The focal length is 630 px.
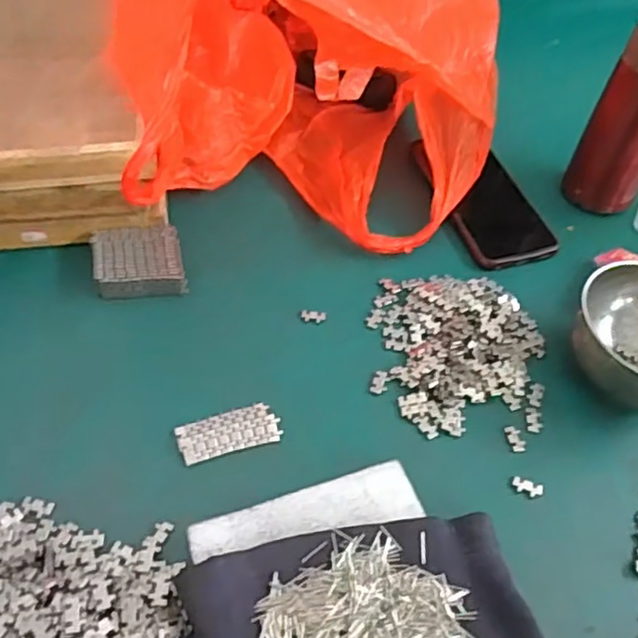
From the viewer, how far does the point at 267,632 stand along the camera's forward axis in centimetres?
33.5

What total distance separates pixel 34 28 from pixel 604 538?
2.081ft

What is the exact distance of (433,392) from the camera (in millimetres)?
442

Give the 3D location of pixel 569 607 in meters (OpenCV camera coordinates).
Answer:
(0.143, 0.165, 0.360)

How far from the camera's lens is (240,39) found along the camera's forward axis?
535 millimetres

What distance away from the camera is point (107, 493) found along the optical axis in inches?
15.20

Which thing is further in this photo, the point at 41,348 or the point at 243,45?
the point at 243,45

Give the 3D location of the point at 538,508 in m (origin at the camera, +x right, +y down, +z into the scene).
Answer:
(0.139, 0.120, 0.400)

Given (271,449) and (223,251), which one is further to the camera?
(223,251)

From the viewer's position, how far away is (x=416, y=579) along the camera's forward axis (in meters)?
0.35

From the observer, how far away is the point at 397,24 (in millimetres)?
583

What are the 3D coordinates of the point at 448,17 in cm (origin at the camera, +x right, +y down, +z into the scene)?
(12.0, -27.9, 58.3)

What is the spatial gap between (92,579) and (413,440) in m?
0.21

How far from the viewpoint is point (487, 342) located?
46.9 cm

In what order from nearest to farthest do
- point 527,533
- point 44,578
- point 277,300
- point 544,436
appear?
point 44,578
point 527,533
point 544,436
point 277,300

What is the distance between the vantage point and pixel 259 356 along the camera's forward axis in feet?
1.50

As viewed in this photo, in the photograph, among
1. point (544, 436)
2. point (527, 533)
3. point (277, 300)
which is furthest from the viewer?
point (277, 300)

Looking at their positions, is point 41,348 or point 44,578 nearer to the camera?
point 44,578

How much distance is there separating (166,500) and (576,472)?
0.27 m

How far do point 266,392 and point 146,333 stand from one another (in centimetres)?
9.9

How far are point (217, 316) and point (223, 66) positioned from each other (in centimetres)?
22.4

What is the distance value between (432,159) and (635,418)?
10.28 inches

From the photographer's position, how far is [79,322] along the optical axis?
0.46m
